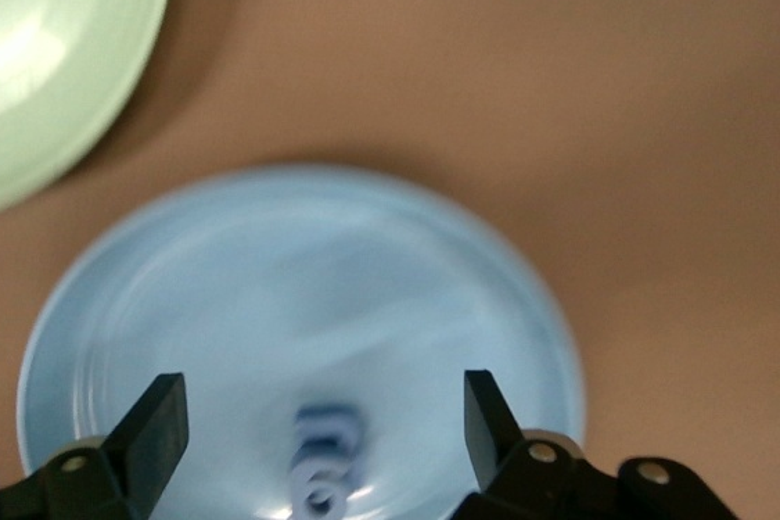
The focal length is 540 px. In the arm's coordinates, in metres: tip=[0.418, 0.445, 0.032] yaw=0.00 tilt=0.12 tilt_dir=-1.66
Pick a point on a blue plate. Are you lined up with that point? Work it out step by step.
Blue plate: pixel (295, 287)
Spot straight below the gripper: (331, 335)
Offset right in the image ≈ -0.012 m
Offset up in the image ≈ 0.019 m
Image right, in the arm's axes = (cos(yaw), sin(yaw)) = (cos(0.00), sin(0.00)) = (1.000, 0.000)
Image up, in the arm's axes = (-sin(yaw), cos(yaw)) = (0.000, 1.000)
Move = offset right · image right + offset up · image up = -0.012 · (1.000, 0.000) + 0.019 · (0.000, 1.000) = (-0.012, 0.019) m
Goal = tip + move = (0.418, 0.445) + (-0.012, 0.019) = (0.406, 0.464) m
Distance to move = √((-0.012)² + 0.019²) = 0.022 m
Lined up (within 0.02 m)? 0.022 ≥ 0.02, so no
